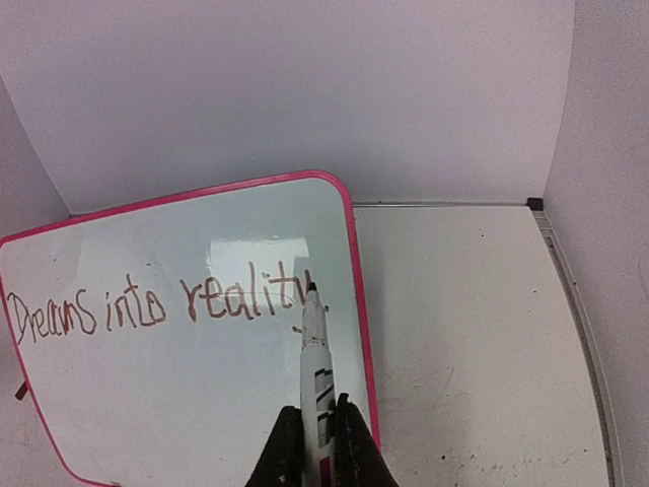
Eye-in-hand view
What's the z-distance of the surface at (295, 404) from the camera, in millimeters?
Around 249 millimeters.

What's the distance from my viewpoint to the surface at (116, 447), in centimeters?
Its depth is about 26.3 centimeters.

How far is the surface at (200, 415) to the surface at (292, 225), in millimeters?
173 millimeters or so.

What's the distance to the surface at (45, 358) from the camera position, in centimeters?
It's roughly 25.7 centimeters from the lens.

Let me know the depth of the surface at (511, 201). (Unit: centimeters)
Maybe 58.5 centimeters.

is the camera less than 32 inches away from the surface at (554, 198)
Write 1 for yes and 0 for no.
1

